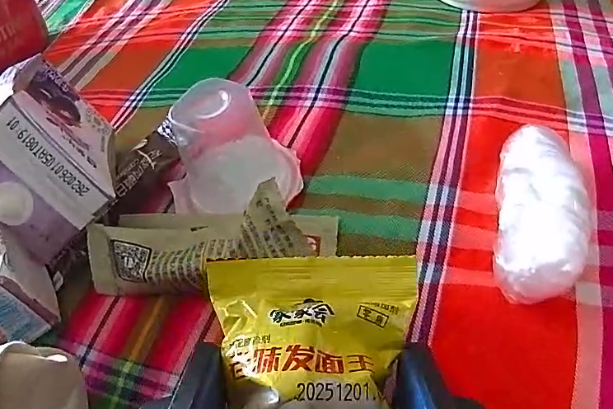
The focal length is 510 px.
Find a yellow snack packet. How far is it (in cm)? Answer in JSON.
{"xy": [311, 328], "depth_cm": 11.0}
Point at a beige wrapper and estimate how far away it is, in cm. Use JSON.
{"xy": [178, 256], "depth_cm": 15.5}
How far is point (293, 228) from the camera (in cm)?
15.1
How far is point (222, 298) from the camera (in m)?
0.122
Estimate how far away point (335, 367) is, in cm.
10.4
